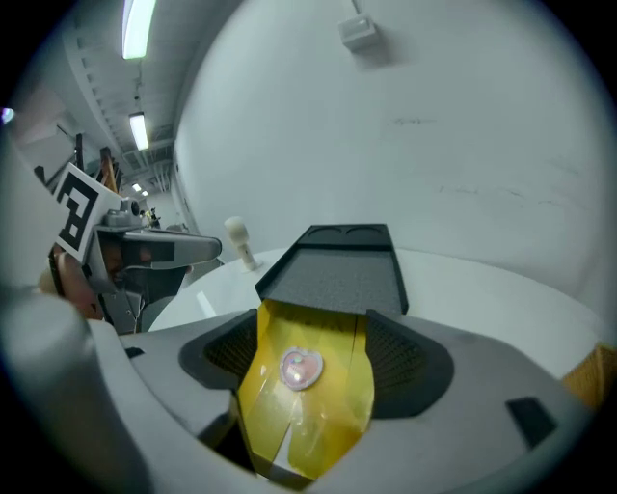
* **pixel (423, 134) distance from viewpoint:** 23.0 centimeters
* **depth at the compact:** 15.7 centimeters
